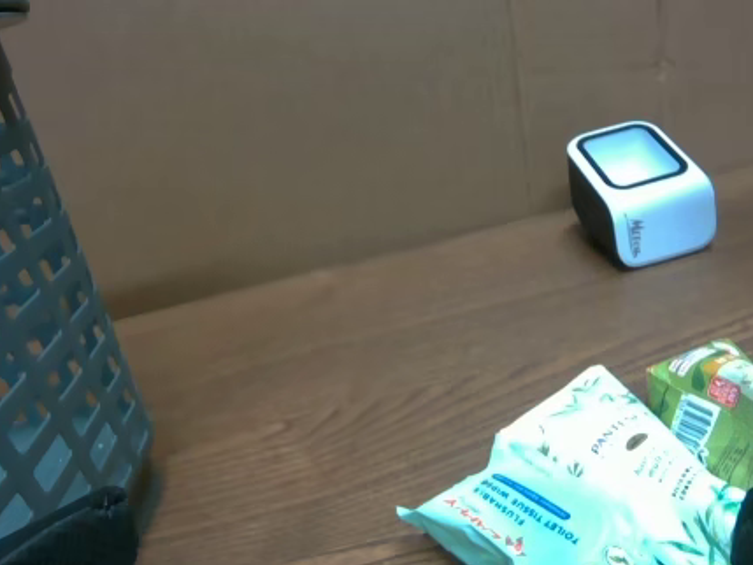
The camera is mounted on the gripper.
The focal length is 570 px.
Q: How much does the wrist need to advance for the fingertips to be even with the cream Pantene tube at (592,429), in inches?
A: 6.6 inches.
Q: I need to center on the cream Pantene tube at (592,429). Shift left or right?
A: For the cream Pantene tube at (592,429), it's right.
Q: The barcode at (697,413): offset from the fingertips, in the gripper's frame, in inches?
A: Shift 5.4 inches right, 3.8 inches down and 6.5 inches forward.
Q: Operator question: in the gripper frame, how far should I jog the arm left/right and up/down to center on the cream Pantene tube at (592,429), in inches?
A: Shift 3.4 inches right and 4.3 inches down.
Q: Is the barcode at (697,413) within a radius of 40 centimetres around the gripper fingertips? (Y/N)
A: Y
